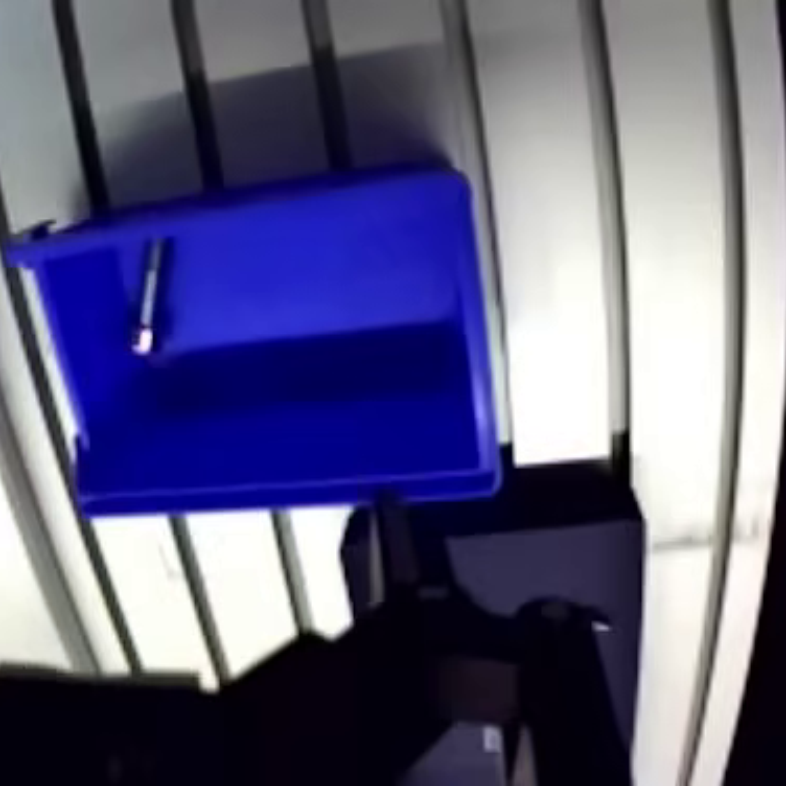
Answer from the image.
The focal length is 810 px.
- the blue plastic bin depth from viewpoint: 317 millimeters
